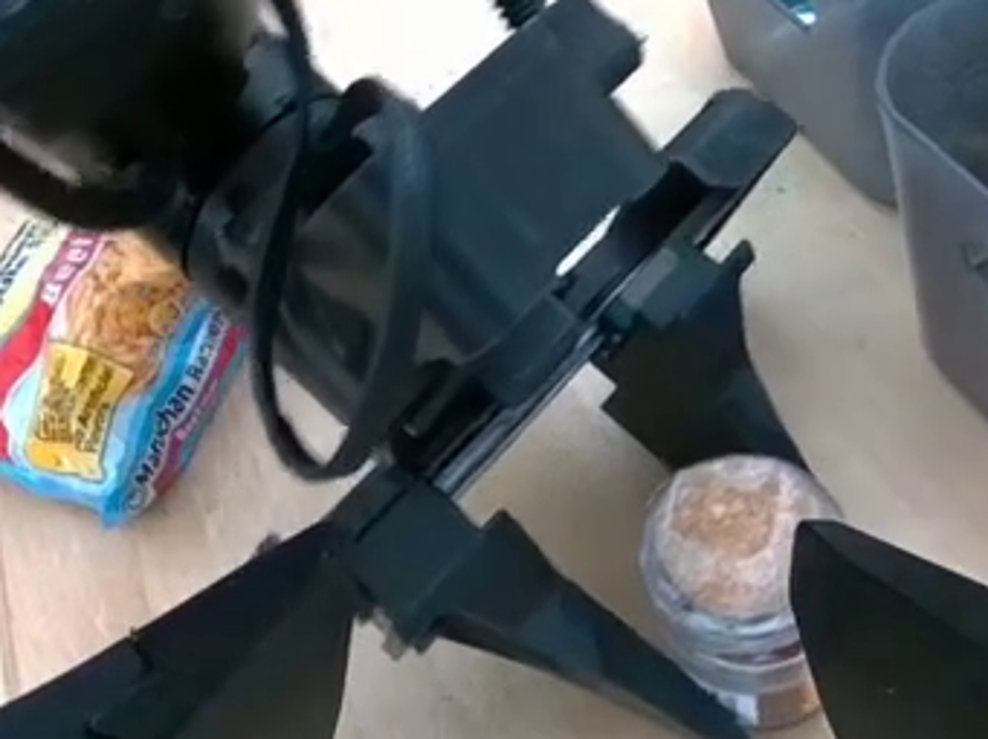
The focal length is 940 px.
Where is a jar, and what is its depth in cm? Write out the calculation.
Pixel: (728, 508)
Edges: (722, 701), (748, 456)
Apparent size = sqrt((748 - 722)^2 + (701 - 456)^2) = 246 px
Real size: about 4.6 cm
Depth = focal length * real size / apparent size = 940 * 4.6 / 246 = 17.6 cm
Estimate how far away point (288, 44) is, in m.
0.18
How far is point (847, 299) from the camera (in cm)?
25.1
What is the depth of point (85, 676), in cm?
6.7
